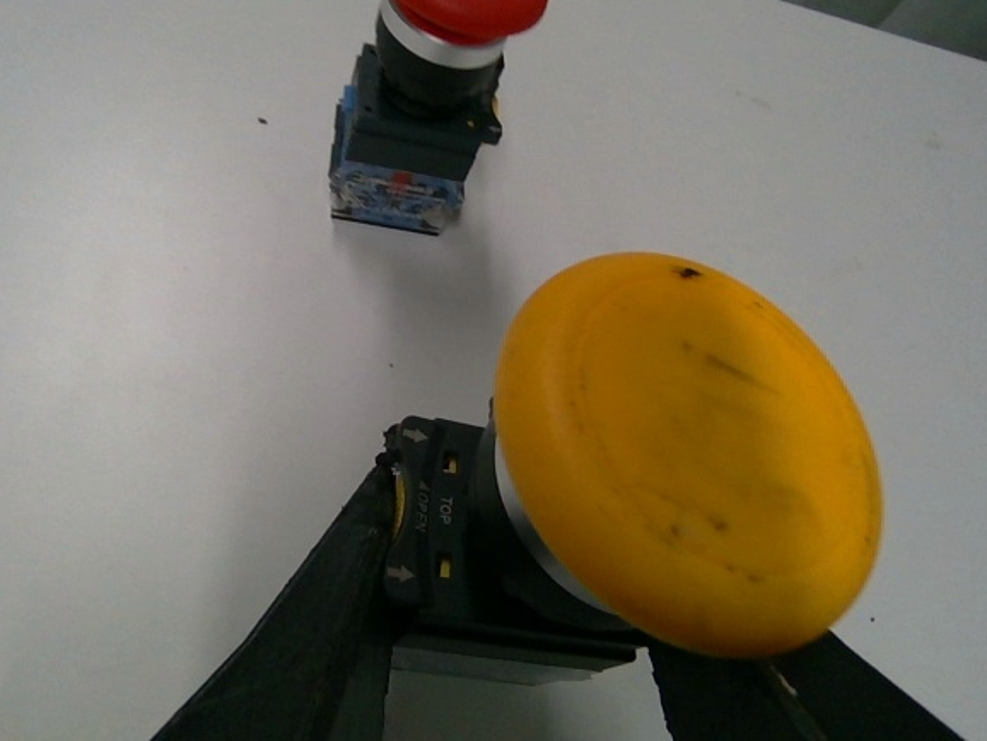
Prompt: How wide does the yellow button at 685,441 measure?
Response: 0.038 meters

